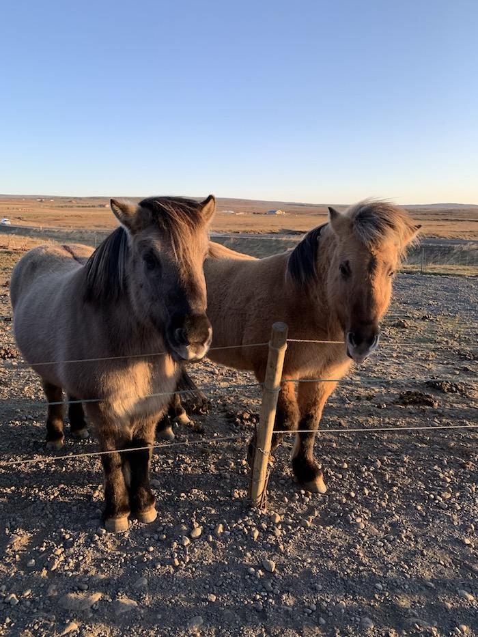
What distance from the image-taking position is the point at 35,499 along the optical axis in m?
3.51

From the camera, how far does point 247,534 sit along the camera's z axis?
3242 millimetres

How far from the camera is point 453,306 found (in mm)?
11375

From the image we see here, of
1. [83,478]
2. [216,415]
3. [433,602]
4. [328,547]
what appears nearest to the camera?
[433,602]

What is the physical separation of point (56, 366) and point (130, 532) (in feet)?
4.81

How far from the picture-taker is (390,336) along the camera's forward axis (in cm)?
852

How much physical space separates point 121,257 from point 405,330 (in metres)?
7.58

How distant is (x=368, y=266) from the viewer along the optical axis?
2.99 metres

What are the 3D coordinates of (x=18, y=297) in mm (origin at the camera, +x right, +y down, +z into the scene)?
(-2542, -244, 4711)

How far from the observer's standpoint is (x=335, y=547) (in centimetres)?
314

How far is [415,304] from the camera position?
1166 centimetres

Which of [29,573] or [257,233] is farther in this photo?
[257,233]

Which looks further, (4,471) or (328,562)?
(4,471)

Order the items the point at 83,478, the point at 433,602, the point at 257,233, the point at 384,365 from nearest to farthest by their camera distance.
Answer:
the point at 433,602 < the point at 83,478 < the point at 384,365 < the point at 257,233

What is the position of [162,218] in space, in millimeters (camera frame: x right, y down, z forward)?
(-498, -646, 2645)

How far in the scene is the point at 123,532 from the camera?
3.23 meters

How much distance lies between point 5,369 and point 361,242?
553 cm

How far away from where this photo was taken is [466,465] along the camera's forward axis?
164 inches

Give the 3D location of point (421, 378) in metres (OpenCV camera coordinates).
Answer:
(2.84, 0.94, 6.35)

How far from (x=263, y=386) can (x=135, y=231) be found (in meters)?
1.62

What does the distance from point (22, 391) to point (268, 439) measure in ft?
12.2

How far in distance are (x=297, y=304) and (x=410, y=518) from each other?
2065 mm

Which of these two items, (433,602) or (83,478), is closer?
(433,602)
